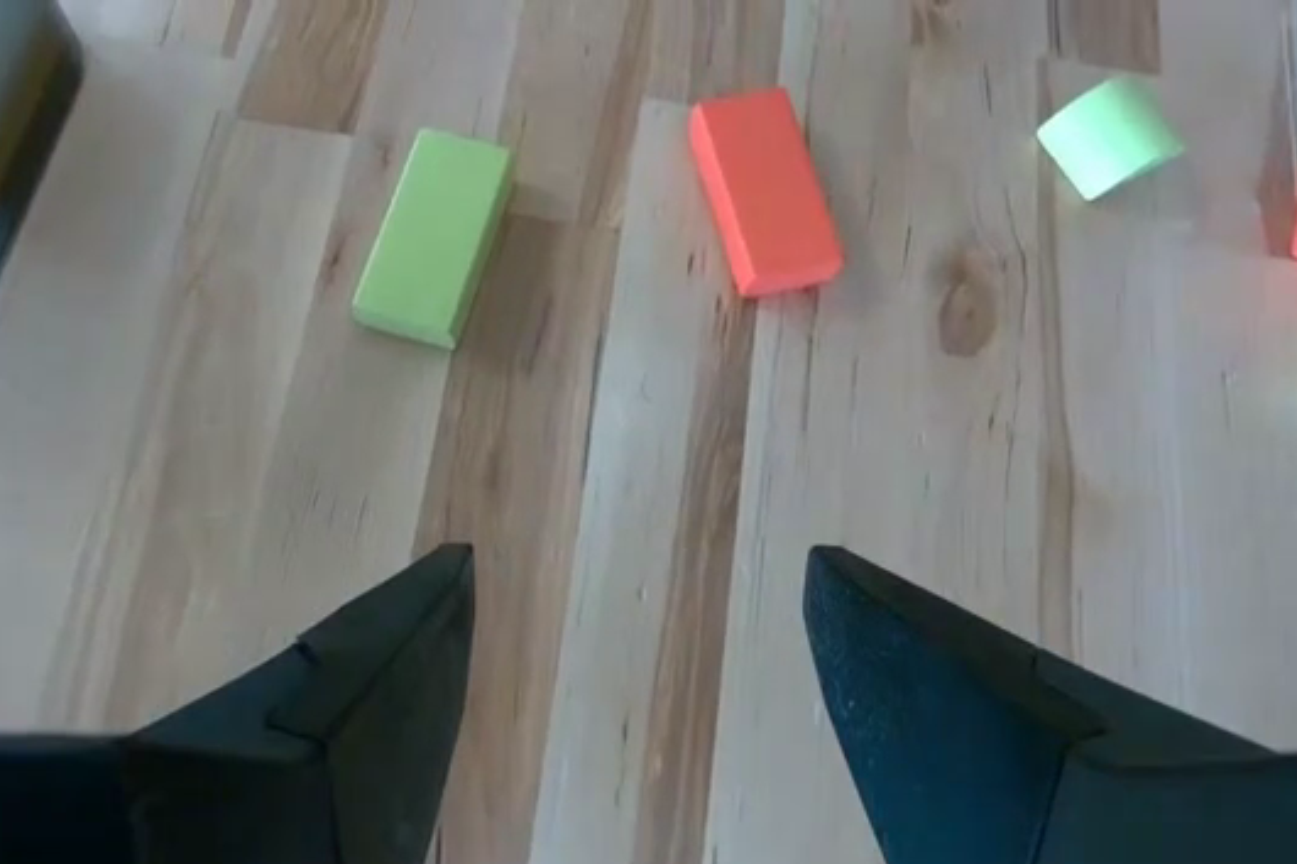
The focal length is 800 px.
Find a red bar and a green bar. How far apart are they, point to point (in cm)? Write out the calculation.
Red bar: pixel (767, 189), depth ≈ 23.3 cm
Green bar: pixel (434, 201), depth ≈ 22.8 cm
Gap across the image ≈ 9.7 cm
Depth gap = 23.3 - 22.8 = 0.5 cm
Distance = sqrt(gap across the image^2 + depth gap^2) = sqrt(9.7^2 + 0.5^2) = 9.7 cm
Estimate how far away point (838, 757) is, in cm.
20.7
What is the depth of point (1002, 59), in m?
0.265
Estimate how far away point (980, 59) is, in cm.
26.5
